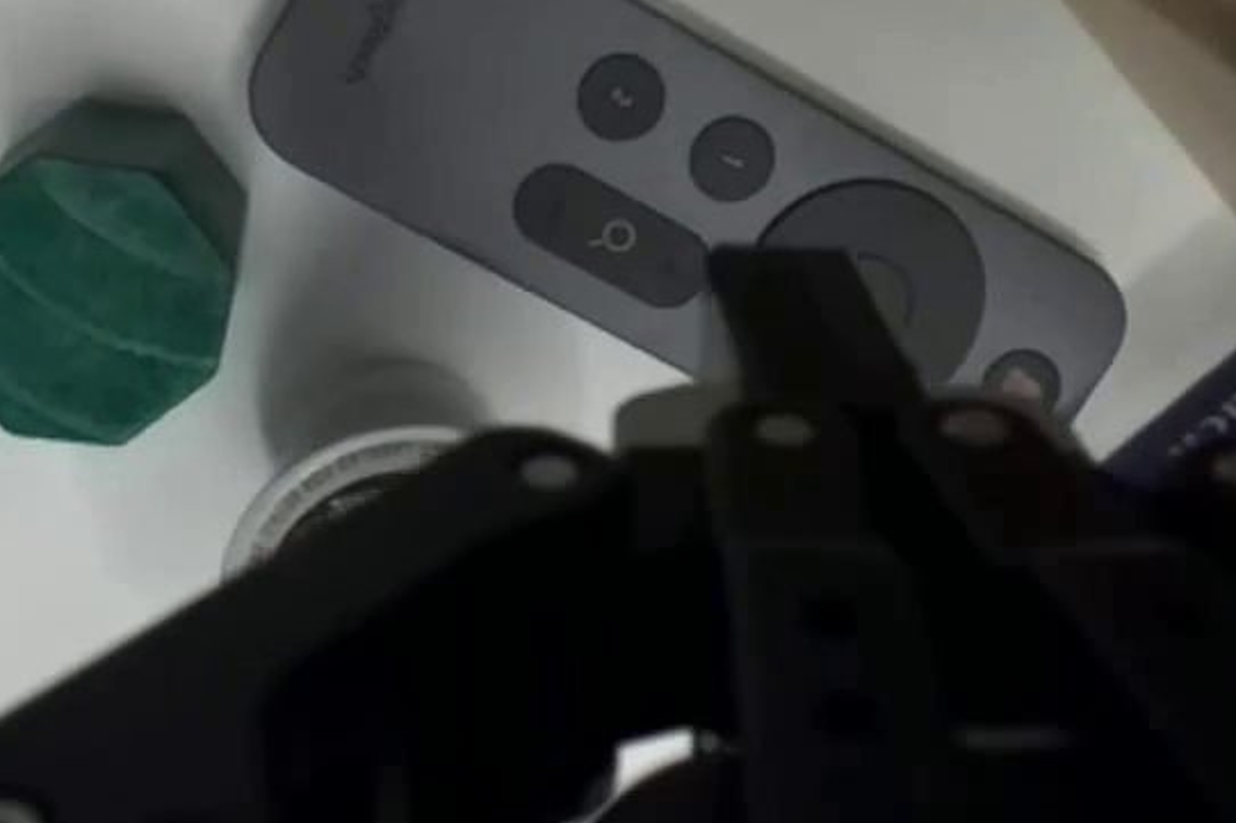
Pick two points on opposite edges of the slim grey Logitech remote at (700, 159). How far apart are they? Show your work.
Physical size: about 4.8 cm
Edges: (606, 331), (756, 59)
Apparent size = sqrt((756 - 606)^2 + (331 - 59)^2) = 311 px
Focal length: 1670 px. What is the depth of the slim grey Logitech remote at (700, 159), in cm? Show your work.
Distance from the camera = focal length * physical size / apparent size = 1670 * 4.8 / 311 = 25.8 cm
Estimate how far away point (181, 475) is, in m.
0.265
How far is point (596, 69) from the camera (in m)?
0.251
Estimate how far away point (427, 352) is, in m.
0.264
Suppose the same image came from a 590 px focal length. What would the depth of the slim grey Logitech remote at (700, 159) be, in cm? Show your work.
Distance from the camera = focal length * physical size / apparent size = 590 * 4.8 / 311 = 9.1 cm
